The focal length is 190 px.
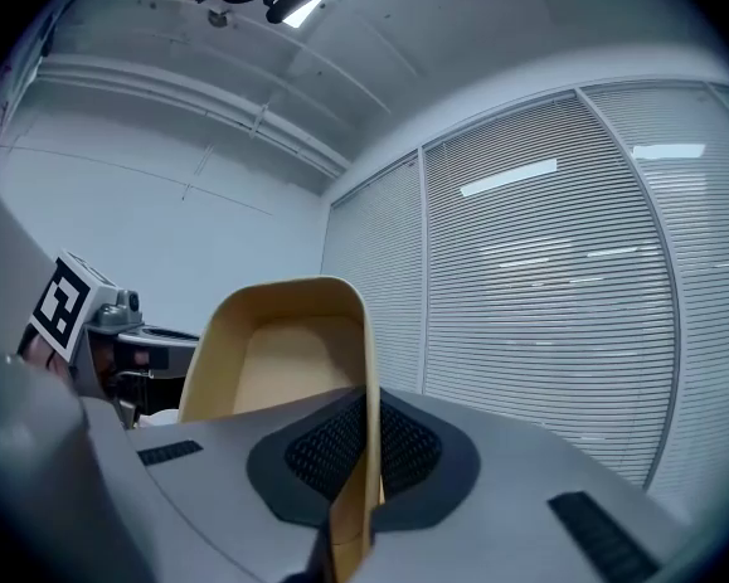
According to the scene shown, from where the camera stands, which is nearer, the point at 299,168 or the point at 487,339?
the point at 487,339

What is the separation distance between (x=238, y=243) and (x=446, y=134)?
1574 millimetres

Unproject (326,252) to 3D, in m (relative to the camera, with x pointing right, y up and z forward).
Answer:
(-0.314, 0.322, 1.544)

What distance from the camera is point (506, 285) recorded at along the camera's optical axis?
23.38 inches

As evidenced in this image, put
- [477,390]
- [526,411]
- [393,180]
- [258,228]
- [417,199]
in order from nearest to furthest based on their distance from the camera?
[526,411]
[477,390]
[417,199]
[393,180]
[258,228]

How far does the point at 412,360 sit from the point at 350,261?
2.520 feet

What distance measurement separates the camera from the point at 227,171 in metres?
1.236

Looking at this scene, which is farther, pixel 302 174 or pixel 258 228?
pixel 302 174

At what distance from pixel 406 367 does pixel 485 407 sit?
0.385 m

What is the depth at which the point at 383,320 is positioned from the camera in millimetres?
999

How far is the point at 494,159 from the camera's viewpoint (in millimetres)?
662

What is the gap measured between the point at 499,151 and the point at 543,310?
2.423ft

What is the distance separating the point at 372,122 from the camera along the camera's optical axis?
1427 mm

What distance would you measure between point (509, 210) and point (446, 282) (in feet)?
1.314

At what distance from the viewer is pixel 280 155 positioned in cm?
152.3

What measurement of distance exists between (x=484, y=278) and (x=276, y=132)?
171.5cm

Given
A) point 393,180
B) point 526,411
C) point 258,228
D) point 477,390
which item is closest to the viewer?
point 526,411

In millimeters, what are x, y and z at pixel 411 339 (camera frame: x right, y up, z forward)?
(216, -224, 857)

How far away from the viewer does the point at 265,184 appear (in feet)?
4.687

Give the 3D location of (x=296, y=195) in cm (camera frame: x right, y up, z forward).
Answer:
(-63.3, 87.6, 159.8)

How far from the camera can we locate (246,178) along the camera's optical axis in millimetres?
1333

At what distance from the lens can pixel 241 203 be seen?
1.307 m

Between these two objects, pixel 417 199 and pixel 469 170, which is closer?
pixel 469 170
